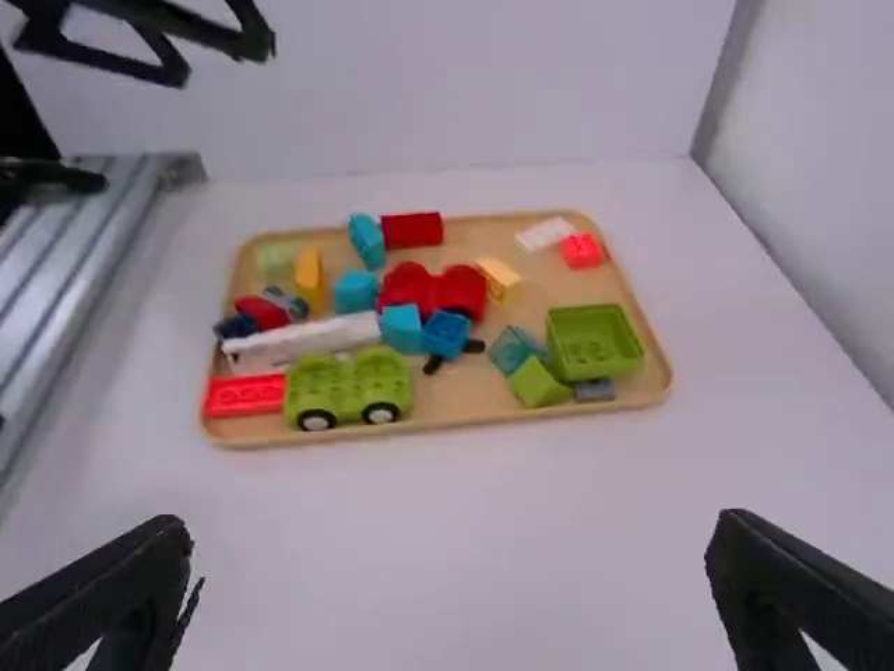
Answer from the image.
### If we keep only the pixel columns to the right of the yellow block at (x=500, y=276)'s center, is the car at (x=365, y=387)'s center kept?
No

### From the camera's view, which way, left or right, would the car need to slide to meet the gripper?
Right

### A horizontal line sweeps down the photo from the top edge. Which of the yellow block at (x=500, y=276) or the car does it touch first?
The yellow block

